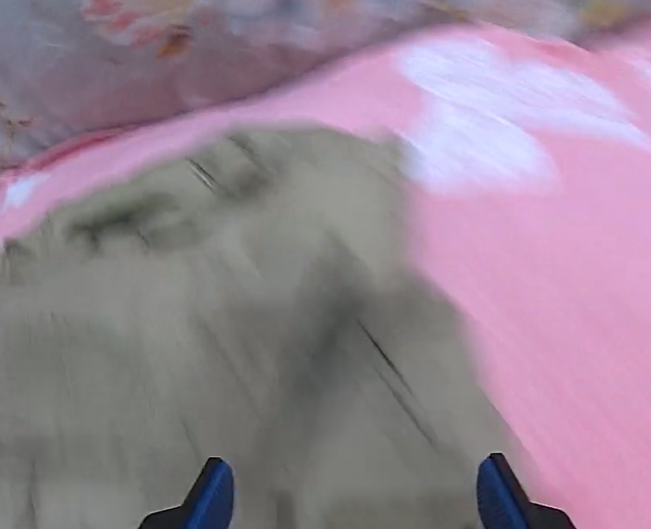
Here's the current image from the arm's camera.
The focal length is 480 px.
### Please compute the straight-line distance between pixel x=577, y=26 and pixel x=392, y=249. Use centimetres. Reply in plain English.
The vector from pixel x=577, y=26 to pixel x=392, y=249 has a length of 45.5 centimetres.

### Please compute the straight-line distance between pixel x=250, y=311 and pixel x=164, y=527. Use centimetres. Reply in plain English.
The vector from pixel x=250, y=311 to pixel x=164, y=527 has a length of 16.9 centimetres.

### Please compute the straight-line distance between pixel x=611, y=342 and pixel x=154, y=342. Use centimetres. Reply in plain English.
The vector from pixel x=611, y=342 to pixel x=154, y=342 has a length of 24.0 centimetres.

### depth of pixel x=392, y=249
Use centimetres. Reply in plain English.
Pixel x=392, y=249 has a depth from the camera of 25.3 centimetres.

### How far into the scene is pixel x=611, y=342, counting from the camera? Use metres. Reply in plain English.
The camera sees pixel x=611, y=342 at a depth of 0.206 metres.

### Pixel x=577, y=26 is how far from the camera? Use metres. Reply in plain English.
Relative to the camera, pixel x=577, y=26 sits at a depth of 0.479 metres.

